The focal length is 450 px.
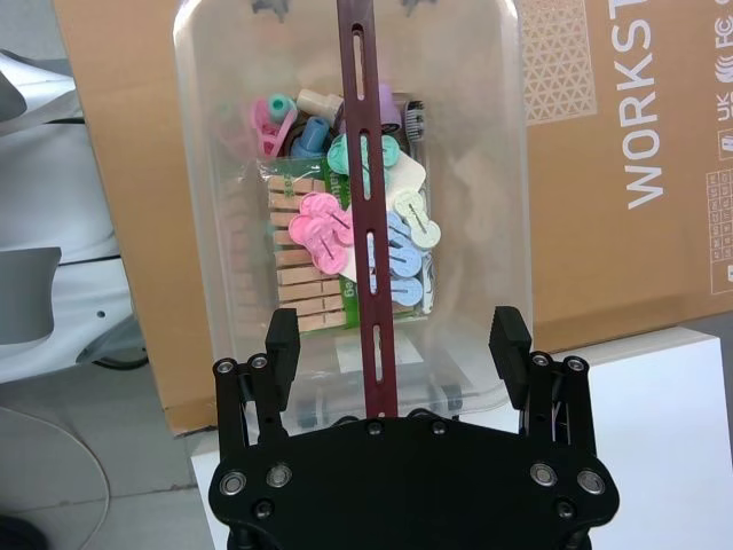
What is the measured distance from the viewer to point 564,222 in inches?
16.72

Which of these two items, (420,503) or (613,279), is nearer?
(420,503)

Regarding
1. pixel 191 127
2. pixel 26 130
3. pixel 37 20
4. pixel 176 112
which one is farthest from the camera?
pixel 37 20

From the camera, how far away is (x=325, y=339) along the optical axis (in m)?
0.392

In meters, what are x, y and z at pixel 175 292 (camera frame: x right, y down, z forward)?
(-0.168, 0.016, 0.401)

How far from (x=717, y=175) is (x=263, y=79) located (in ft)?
1.441

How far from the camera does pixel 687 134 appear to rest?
42.6 cm

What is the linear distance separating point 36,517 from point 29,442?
164 mm

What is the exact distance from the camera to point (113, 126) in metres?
0.377

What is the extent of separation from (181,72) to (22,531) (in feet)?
3.598

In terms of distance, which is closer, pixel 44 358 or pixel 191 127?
pixel 191 127

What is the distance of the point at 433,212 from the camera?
1.346 feet

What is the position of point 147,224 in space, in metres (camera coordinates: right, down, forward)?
(-0.189, -0.045, 0.390)

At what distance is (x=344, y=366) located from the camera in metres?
0.355

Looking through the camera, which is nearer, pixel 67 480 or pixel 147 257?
pixel 147 257

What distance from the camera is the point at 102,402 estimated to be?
0.905 meters

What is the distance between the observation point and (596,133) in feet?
1.363

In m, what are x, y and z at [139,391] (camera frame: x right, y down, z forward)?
(-0.458, 0.236, 0.908)

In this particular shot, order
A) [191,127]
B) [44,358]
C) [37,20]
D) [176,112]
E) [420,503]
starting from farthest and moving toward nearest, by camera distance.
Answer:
[37,20]
[44,358]
[176,112]
[191,127]
[420,503]

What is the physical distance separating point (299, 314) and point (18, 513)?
978 millimetres

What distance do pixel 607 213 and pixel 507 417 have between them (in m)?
0.216

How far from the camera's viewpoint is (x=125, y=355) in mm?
890
